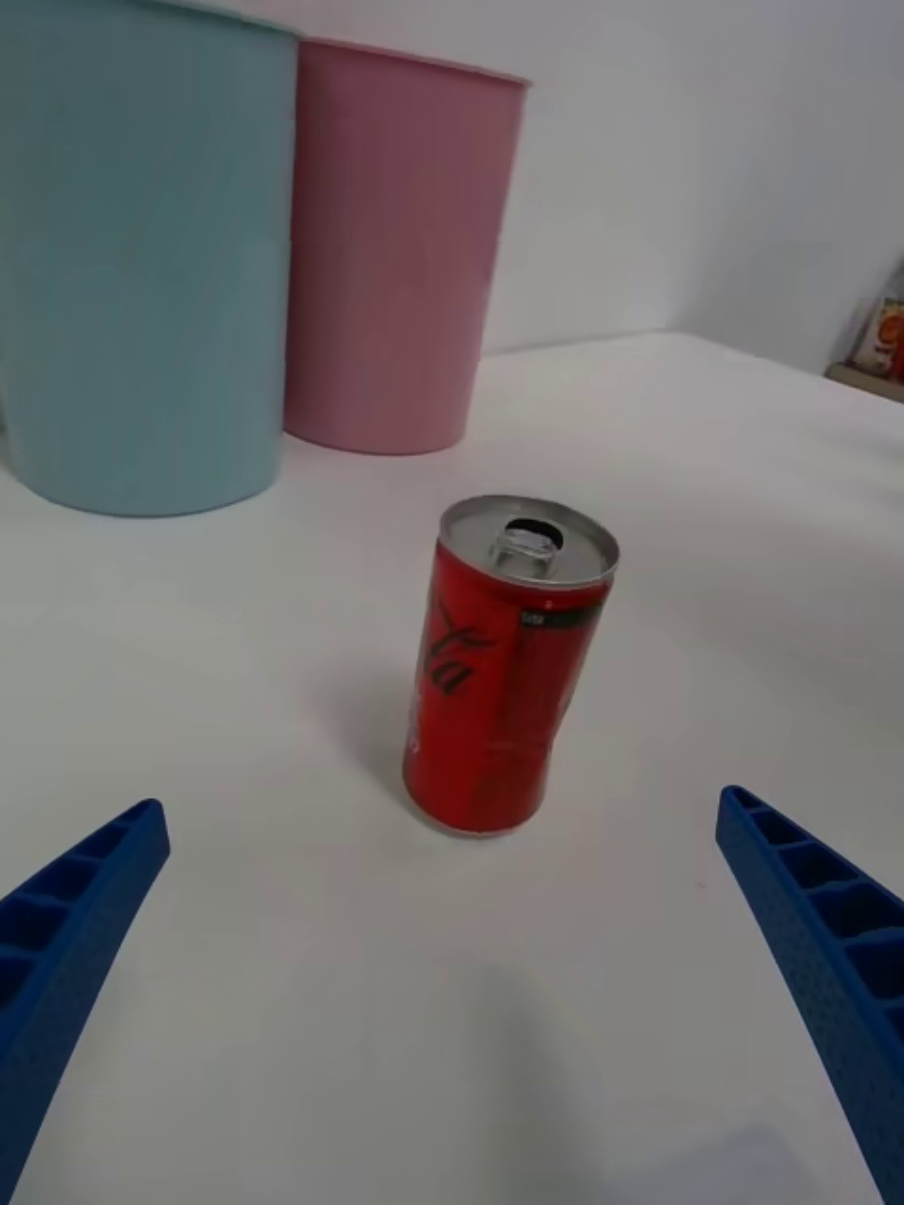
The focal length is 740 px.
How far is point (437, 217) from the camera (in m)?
0.423
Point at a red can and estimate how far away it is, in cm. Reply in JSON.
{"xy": [505, 663], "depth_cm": 20.5}
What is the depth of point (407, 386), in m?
0.479
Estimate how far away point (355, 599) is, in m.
0.356
